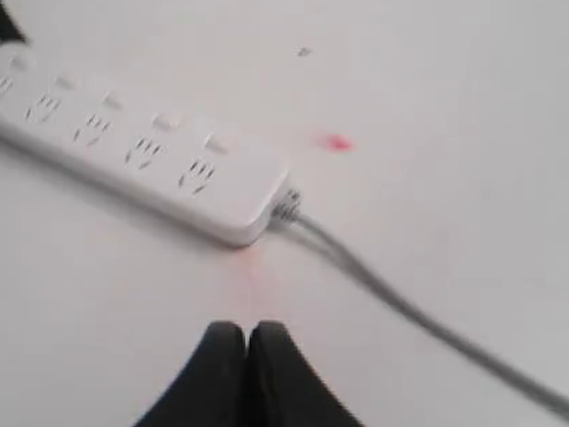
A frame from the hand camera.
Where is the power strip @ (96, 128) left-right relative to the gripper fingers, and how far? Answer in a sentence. Centering the tool tip on the power strip @ (96, 128) calls for a sideways translation of 94 mm left.
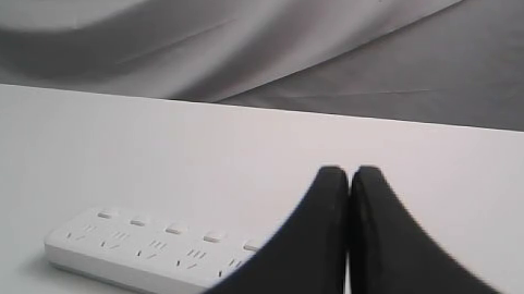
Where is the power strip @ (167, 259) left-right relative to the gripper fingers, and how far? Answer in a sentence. Centering the tool tip on the power strip @ (167, 259) calls for a sideways translation of 144 mm left.
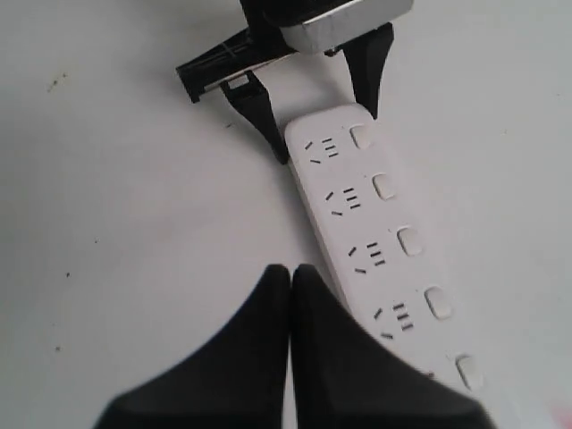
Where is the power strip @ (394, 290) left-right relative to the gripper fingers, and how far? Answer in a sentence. Centering the tool tip on the power strip @ (394, 290) calls for a sideways translation of 73 mm right.
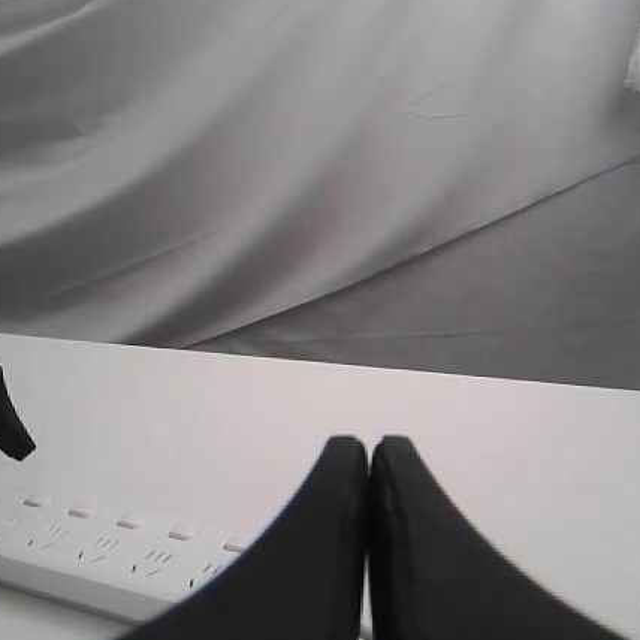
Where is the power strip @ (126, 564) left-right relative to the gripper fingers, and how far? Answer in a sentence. Centering the tool tip on the power strip @ (126, 564) calls for a sideways translation of 139 mm left.
